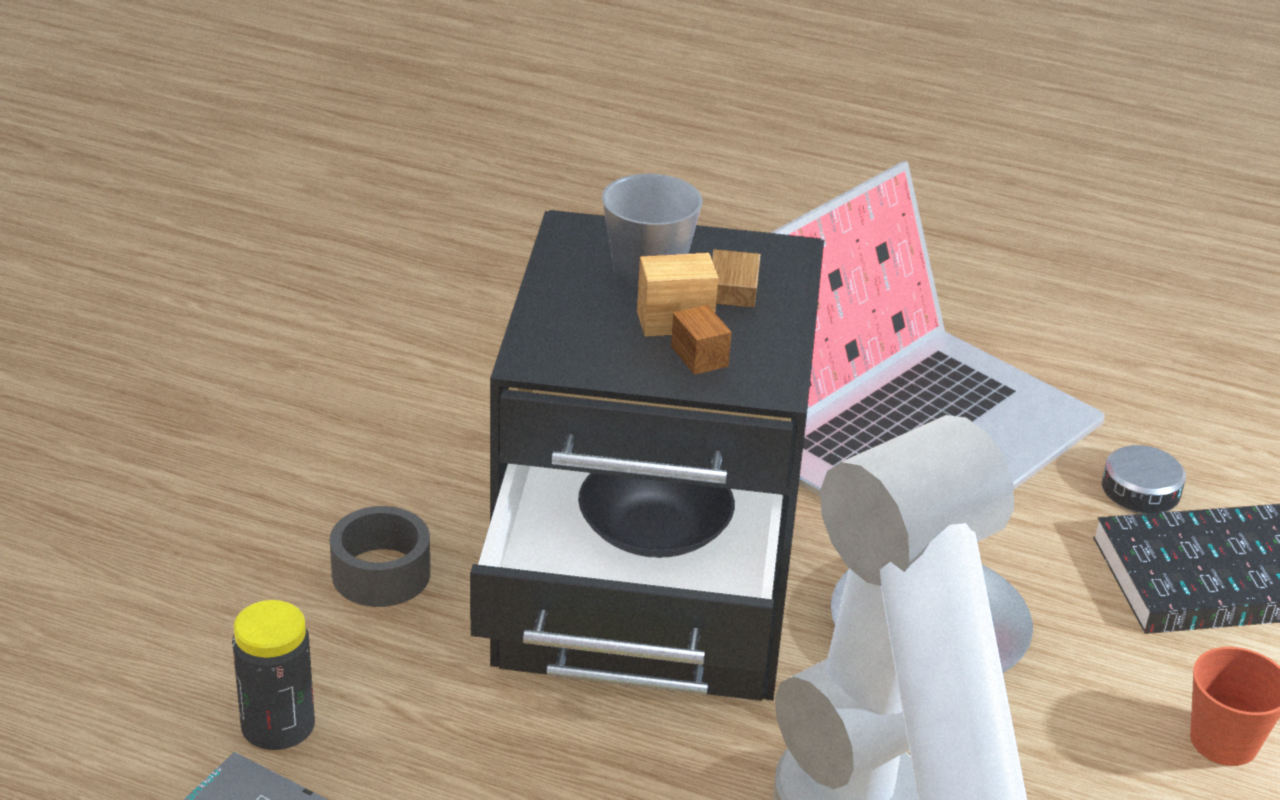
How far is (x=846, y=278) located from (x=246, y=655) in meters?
0.855

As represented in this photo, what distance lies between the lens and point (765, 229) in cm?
256.8

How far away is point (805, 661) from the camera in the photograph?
6.291 ft

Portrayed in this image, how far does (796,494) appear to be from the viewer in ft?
5.662

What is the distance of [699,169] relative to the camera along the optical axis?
2688 mm

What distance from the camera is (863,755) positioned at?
5.371ft

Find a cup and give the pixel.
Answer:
[648,207]

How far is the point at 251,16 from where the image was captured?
300.6 cm

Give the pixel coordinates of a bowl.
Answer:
(654, 514)

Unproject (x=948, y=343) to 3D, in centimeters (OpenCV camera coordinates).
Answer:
(36.5, -6.7, 235.2)

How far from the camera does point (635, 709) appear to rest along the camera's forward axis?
6.085 ft

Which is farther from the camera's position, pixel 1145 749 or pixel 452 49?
pixel 452 49

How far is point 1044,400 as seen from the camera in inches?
89.24

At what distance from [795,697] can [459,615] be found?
415mm

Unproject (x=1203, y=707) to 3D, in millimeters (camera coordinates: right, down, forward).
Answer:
(511, 279, 1803)

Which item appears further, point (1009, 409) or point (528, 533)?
point (1009, 409)

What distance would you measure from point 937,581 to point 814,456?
0.691 m

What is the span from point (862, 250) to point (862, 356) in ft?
0.397

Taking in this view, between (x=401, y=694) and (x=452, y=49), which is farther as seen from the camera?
(x=452, y=49)
